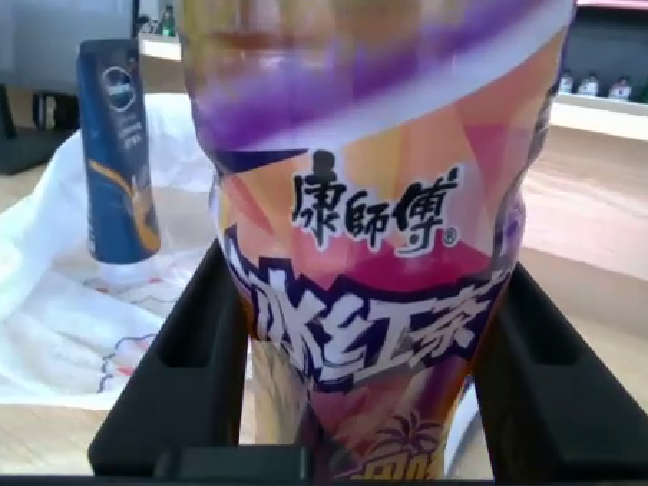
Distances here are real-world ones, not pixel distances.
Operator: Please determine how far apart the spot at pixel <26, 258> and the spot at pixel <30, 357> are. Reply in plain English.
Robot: I'd say 94 mm.
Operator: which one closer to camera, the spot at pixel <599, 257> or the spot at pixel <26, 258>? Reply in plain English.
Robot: The spot at pixel <26, 258> is closer to the camera.
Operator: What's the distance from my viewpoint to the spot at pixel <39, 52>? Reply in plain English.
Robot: I'd say 592 mm.
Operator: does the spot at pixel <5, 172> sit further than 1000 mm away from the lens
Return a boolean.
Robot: False
